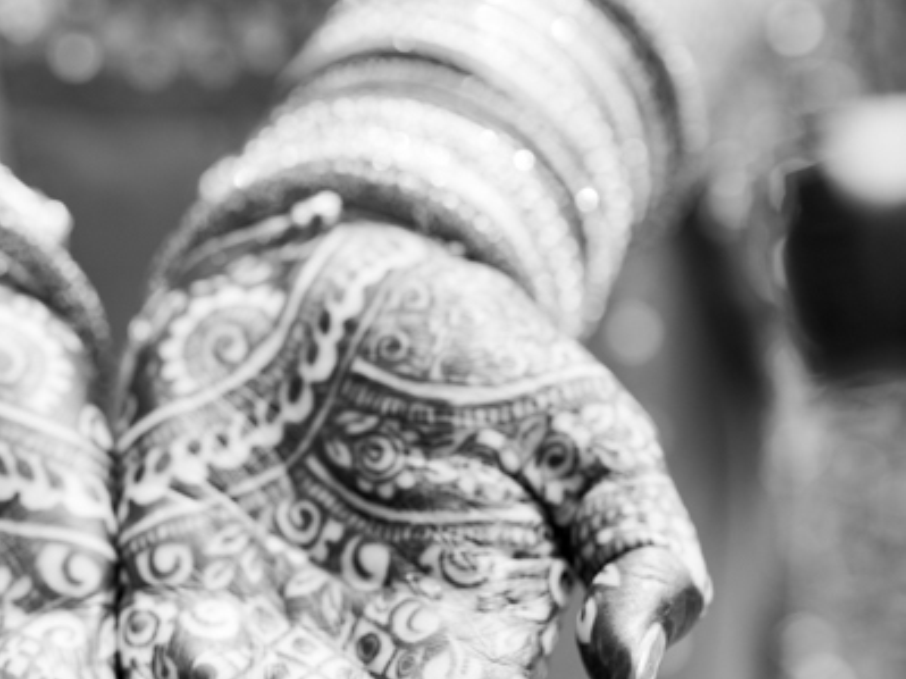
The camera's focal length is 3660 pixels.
### Please compute the straight-line distance between the beaded bangle at x=475, y=112 and the point at x=39, y=30. In centimeters, please. No need to be exact. Tell me briefly.
I'd say 13 cm.

### Pick the farther one: the point at x=39, y=30 or the point at x=396, y=462. Tell me briefly.
That would be the point at x=39, y=30.

### Depth estimate for the beaded bangle at x=475, y=112, please. In centimeters, please. No need to be exact. Tell me briefly.
Its depth is about 51 cm.

### Work out how far the point at x=396, y=462 is from the point at x=128, y=575. In centimeters, please. No need to be exact. Tell me briefly.
Around 4 cm.

